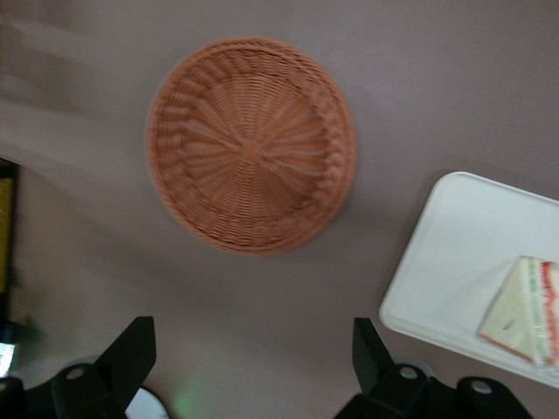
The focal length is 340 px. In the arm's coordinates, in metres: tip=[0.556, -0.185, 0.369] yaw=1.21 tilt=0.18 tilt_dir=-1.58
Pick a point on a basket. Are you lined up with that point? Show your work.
Basket: at (251, 137)
Going straight down, the gripper lands at: (312, 197)
Gap right in the picture ≈ -0.092 m
Gap up in the picture ≈ 0.085 m
Picture right, in the arm's axes = (cos(yaw), sin(yaw)) = (cos(1.21), sin(1.21)) = (0.353, 0.936)
Picture up, in the arm's axes = (-sin(yaw), cos(yaw)) = (-0.936, 0.353)
Move = gap right × picture right + gap up × picture up = -0.092 × (0.353, 0.936) + 0.085 × (-0.936, 0.353) = (-0.112, -0.056) m
Target = tip + move = (0.556, -0.185) + (-0.112, -0.056) = (0.444, -0.241) m
Distance to move = √((-0.112)² + (-0.056)²) = 0.125 m
Lined up (within 0.02 m)? 0.125 ≥ 0.02, so no
